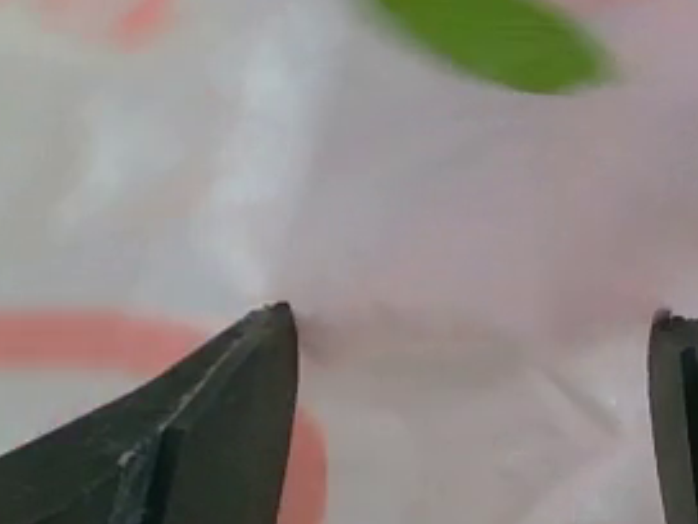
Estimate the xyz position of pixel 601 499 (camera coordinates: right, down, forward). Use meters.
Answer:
(0.066, 0.062, 0.258)

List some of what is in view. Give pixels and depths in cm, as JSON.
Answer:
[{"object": "bag", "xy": [519, 119], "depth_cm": 23.1}]

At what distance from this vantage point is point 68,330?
26.9cm

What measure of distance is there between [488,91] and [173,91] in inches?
2.96

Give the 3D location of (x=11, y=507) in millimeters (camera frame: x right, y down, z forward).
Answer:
(-25, 18, 81)

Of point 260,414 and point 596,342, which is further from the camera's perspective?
point 596,342

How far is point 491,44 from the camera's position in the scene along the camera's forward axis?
0.735 feet

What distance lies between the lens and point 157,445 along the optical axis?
97 millimetres

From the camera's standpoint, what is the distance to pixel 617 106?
8.83 inches

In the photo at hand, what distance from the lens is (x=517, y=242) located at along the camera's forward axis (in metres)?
0.242

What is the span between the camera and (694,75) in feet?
0.712

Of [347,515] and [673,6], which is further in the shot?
[347,515]

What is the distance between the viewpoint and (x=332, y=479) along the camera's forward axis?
0.869 feet

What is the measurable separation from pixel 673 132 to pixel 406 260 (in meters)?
0.071

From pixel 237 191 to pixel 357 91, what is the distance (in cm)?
4.0

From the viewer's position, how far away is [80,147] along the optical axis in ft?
0.832

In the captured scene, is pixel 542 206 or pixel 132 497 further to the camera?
pixel 542 206

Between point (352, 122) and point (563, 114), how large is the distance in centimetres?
5.0
